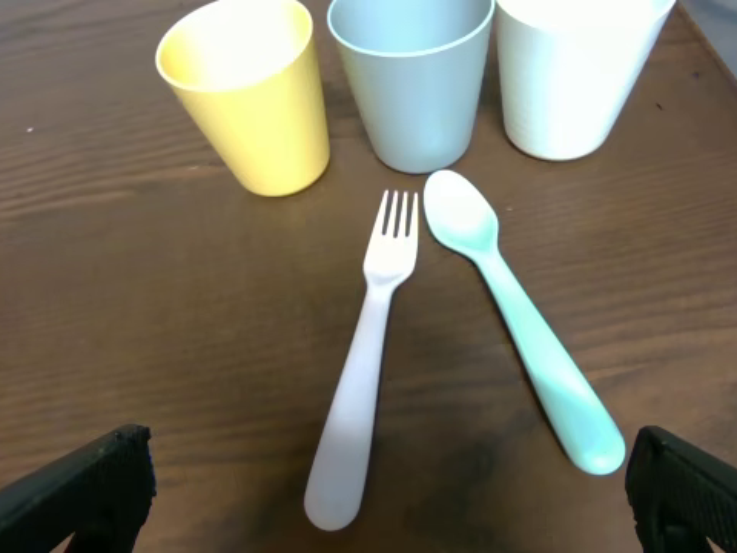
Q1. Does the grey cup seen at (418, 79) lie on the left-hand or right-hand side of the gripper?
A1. right

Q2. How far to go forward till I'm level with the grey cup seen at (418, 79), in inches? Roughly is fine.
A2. 7 inches

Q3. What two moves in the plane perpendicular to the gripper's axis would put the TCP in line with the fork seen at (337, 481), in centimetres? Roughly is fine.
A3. left 2 centimetres, down 9 centimetres

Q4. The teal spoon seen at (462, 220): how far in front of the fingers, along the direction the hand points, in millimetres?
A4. 169 millimetres

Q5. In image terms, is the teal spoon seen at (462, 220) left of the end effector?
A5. no

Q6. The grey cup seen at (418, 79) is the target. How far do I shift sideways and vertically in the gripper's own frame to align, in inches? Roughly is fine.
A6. right 1 inch and up 2 inches

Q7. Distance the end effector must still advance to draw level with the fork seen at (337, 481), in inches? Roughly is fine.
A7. 3 inches

